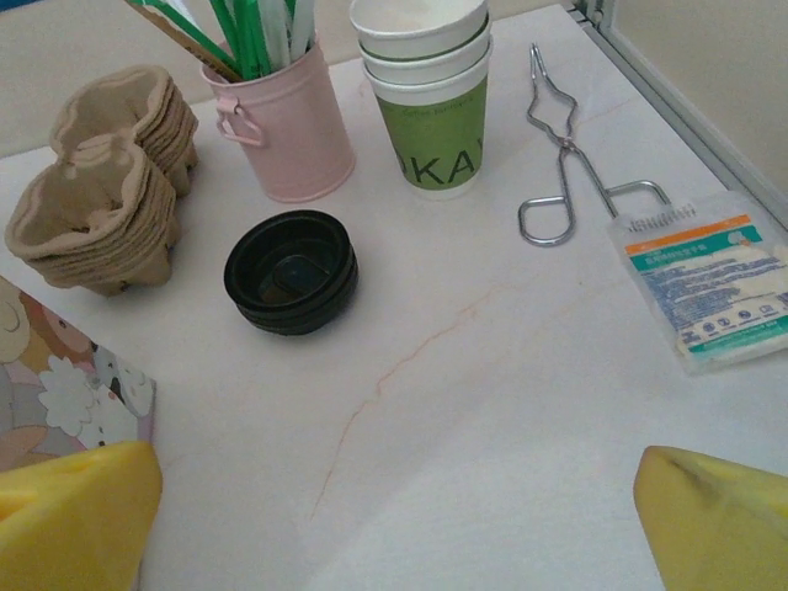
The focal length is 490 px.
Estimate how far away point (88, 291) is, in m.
0.414
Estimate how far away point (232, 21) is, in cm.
29.1
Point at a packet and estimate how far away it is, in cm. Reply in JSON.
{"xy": [712, 281], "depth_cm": 29.6}
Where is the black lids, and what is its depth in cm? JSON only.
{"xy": [292, 271], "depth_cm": 34.3}
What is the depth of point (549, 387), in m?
0.284
